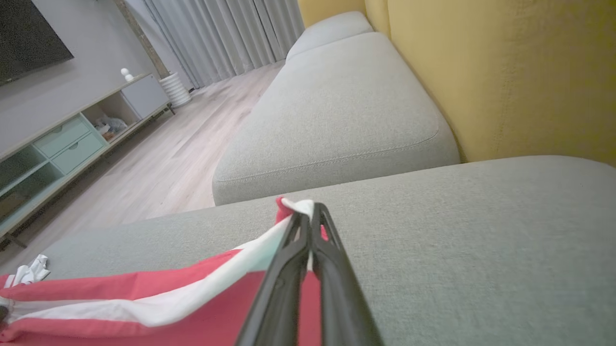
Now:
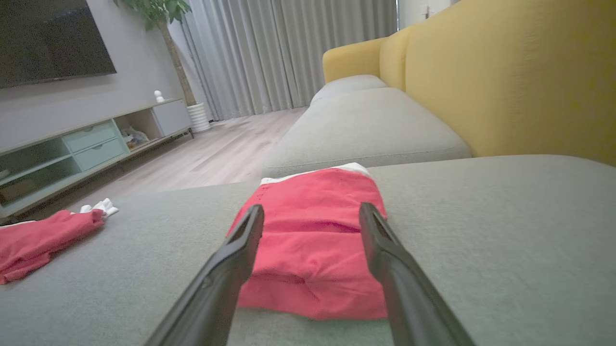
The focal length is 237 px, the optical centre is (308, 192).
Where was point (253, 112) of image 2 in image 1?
[233, 73]
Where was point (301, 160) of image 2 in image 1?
[250, 170]
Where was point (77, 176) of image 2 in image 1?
[61, 180]
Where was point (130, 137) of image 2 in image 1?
[106, 127]
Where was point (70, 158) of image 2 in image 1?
[48, 164]
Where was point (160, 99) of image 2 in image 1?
[128, 77]
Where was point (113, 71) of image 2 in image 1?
[70, 56]
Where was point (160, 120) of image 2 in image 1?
[133, 103]
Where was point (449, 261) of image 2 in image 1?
out of view
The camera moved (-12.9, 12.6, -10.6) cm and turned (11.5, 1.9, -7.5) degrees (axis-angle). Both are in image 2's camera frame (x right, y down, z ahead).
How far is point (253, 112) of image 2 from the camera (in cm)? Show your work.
Same point in image 1: (233, 73)
Lens distortion: small
Corrected for the turn = (233, 73) rotated by (-11.5, -1.9, 7.5) degrees = (243, 118)
Disparity in x = 243 − 253 = -10 px
Pixels from centre = 243 − 308 = -65 px
Depth = (focal length × move right − pixels from centre × move ahead) / disparity = (237 × (-12.9) − (-65) × (-10.6)) / (-10) = (-3057.3 − 689) / (-10) = -3746.3 / (-10) = 374.6 cm
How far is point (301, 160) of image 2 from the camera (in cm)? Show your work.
Same point in image 1: (250, 170)
Lens distortion: small
Corrected for the turn = (250, 170) rotated by (-11.5, -1.9, 7.5) degrees = (242, 210)
Disparity in x = 242 − 301 = -59 px
Pixels from centre = 242 − 308 = -66 px
Depth = (focal length × move right − pixels from centre × move ahead) / disparity = (237 × (-12.9) − (-66) × (-10.6)) / (-59) = (-3057.3 − 699.6) / (-59) = -3756.9 / (-59) = 63.7 cm
